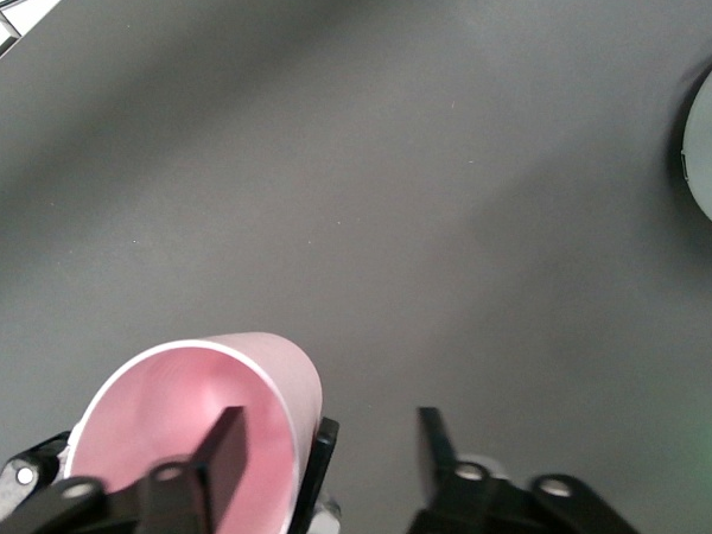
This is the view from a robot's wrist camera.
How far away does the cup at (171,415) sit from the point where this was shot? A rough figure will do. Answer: It's 204 millimetres away.
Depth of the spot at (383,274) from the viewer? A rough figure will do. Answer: Close to 549 millimetres.
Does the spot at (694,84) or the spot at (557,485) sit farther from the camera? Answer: The spot at (694,84) sits farther back.
